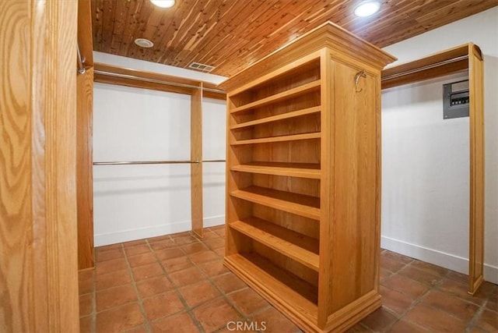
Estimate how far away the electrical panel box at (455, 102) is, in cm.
215.8
